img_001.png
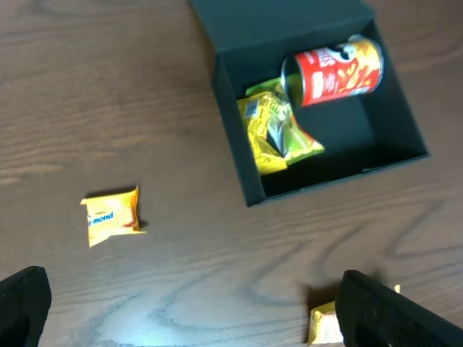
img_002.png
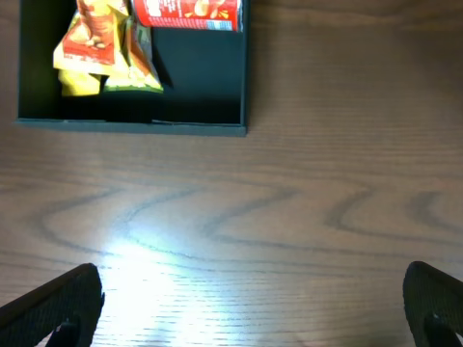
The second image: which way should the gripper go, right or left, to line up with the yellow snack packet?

Left.

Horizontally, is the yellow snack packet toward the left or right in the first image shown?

Left.

